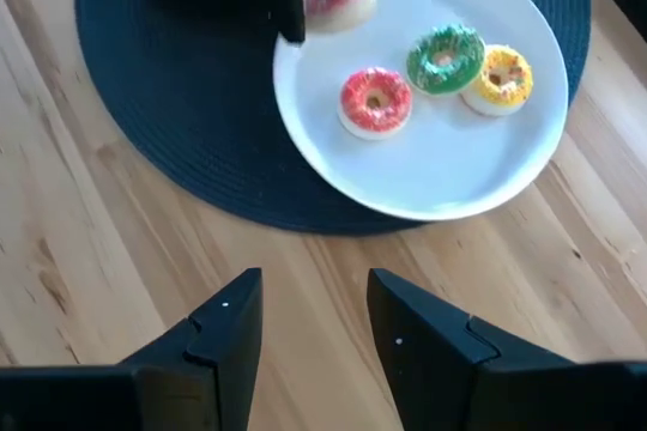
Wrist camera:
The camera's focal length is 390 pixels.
<question>Measuring x from the photo's centre, increasing to the left, is the green donut's horizontal error negative or positive?</question>
<answer>negative</answer>
<question>Coming at the green donut from the side opposite the gripper: is that from the left or right in the image?</question>
<answer>right</answer>
<question>To move the white plate @ (463,159) farther from the frame's centre, would a left or right pan of the camera help?</question>
<answer>left</answer>
